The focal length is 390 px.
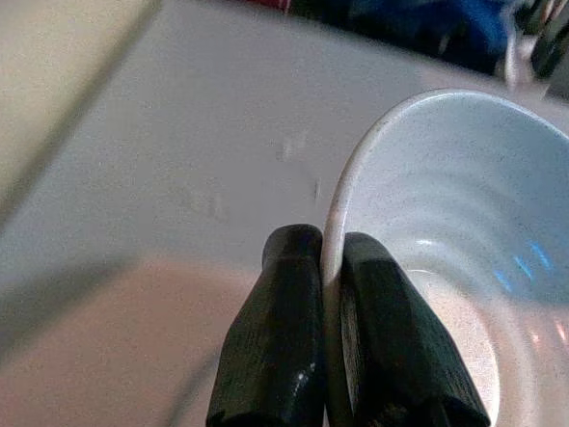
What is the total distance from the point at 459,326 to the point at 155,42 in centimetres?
33.8

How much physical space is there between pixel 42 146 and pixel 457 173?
239 millimetres

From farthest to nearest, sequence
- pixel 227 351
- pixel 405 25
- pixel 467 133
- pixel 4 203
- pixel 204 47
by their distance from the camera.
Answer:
pixel 405 25, pixel 204 47, pixel 4 203, pixel 467 133, pixel 227 351

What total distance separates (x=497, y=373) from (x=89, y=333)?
0.17 meters

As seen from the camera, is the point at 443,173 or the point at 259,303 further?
the point at 443,173

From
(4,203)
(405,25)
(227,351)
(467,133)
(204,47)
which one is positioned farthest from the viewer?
(405,25)

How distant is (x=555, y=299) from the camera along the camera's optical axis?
0.16 metres

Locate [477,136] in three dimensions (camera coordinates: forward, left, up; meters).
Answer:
(0.141, -0.071, 0.028)

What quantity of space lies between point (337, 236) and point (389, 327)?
0.02m

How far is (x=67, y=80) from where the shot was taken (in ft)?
0.90

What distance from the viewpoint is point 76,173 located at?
0.786ft

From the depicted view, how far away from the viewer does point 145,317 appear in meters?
0.19

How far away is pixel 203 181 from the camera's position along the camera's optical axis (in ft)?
0.85

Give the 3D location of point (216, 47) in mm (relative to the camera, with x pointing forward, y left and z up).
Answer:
(374, 65, 158)

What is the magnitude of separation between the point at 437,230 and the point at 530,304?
4.9 centimetres

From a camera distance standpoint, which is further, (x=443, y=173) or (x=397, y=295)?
(x=443, y=173)

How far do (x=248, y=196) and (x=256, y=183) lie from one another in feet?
0.04

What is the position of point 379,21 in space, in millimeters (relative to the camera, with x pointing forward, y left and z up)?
(541, -133, 268)

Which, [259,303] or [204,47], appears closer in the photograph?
[259,303]

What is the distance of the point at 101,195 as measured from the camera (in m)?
0.23

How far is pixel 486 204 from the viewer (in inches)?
6.16

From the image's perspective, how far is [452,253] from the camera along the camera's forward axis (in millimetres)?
158

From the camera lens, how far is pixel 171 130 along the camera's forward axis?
11.15 inches
